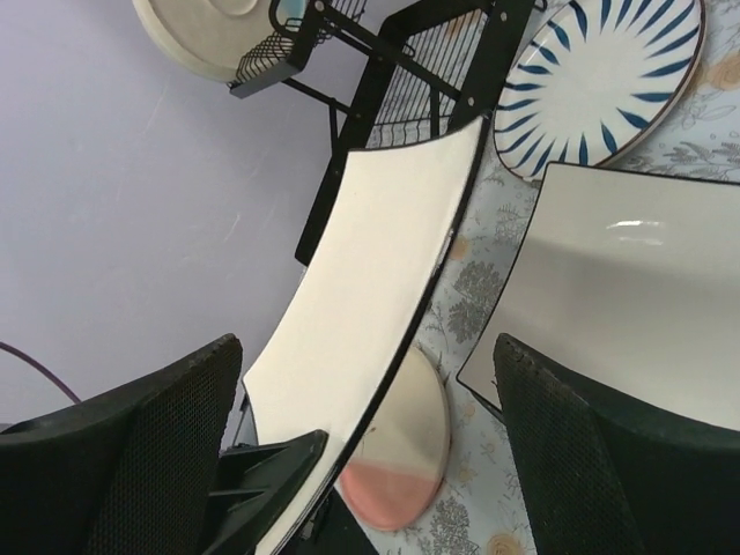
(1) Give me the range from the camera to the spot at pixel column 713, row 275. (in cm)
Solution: 26.3 cm
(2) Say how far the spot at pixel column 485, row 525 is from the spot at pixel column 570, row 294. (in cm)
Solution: 21.6 cm
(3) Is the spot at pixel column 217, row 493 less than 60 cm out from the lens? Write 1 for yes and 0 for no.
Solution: 1
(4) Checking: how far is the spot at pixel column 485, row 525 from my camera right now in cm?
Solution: 39.4 cm
